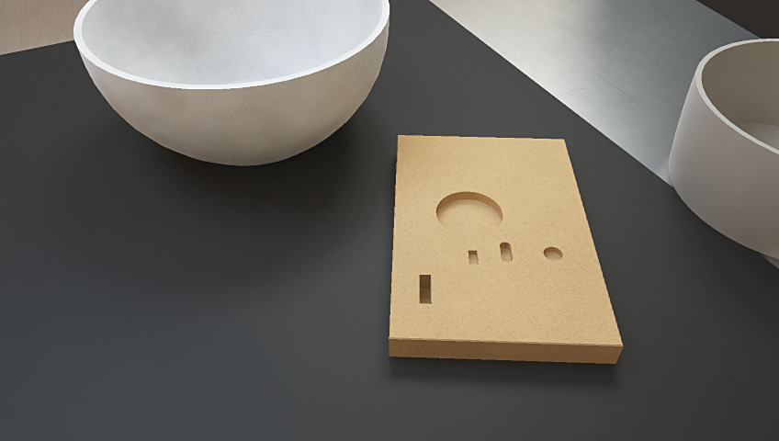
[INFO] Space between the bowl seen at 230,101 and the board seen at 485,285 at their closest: 28 millimeters
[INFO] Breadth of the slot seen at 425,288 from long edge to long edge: 5 millimeters
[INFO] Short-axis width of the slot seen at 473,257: 4 millimeters
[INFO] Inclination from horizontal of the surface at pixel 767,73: 87 deg
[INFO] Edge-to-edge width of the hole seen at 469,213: 34 millimeters
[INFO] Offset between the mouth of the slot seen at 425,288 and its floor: 9 millimeters
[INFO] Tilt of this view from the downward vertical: 47 deg
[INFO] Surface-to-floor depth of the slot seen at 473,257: 3 millimeters
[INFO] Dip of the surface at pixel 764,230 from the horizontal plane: 85 deg
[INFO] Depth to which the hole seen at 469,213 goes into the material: 5 millimeters
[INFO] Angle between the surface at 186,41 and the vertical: 32 deg
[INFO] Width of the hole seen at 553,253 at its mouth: 9 millimeters
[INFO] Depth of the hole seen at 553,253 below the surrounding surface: 3 millimeters
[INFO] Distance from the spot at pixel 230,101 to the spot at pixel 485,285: 145 millimeters
